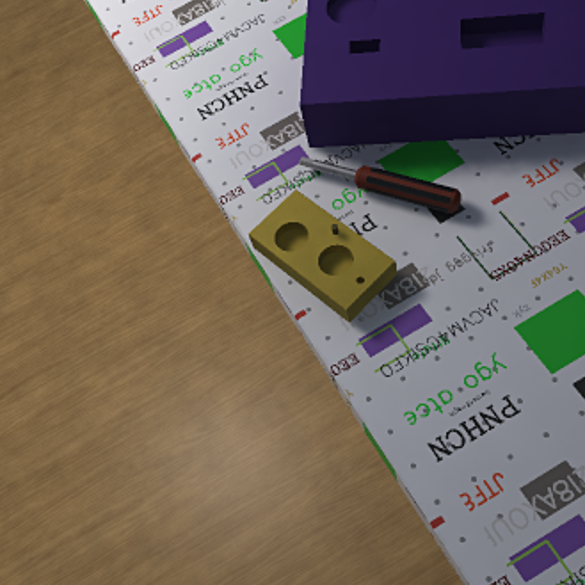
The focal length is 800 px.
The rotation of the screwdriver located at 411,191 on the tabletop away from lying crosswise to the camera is 24°.
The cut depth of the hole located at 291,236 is 0.4 inches.
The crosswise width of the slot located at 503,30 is 1.1 inches.
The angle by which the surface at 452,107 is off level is 90°.
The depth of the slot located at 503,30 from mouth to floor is 0.6 inches.
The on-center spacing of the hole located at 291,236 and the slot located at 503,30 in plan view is 8.2 inches.
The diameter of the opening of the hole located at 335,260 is 0.9 inches.
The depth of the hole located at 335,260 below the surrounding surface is 0.4 inches.
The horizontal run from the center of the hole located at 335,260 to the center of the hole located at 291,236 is 1.5 inches.
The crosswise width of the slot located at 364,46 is 0.5 inches.
